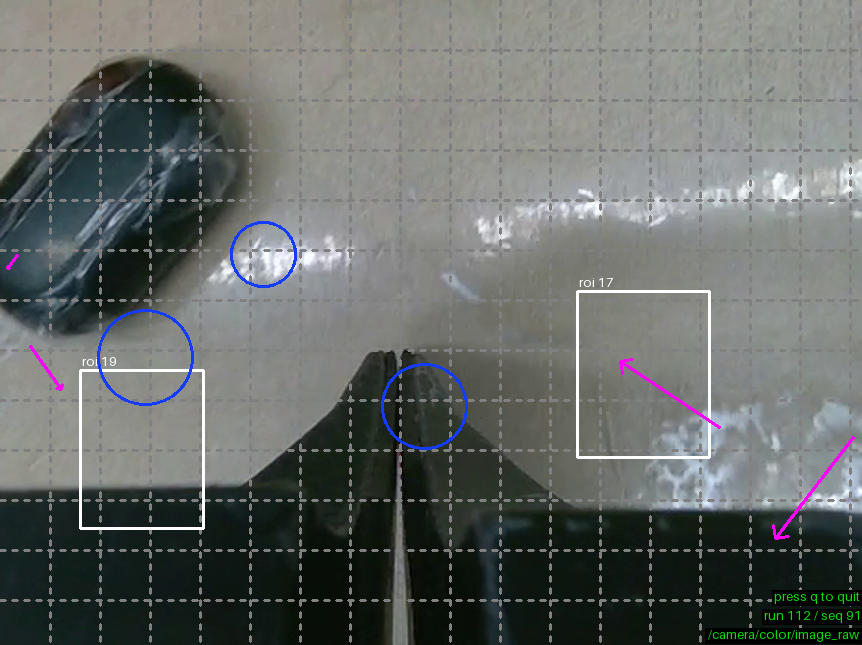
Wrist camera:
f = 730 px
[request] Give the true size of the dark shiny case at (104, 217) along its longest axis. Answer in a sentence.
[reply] I'd put the dark shiny case at (104, 217) at 6.3 centimetres.
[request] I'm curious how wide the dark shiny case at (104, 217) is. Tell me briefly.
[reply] 3.7 centimetres
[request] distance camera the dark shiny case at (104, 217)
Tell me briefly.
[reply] 14.6 centimetres or so.
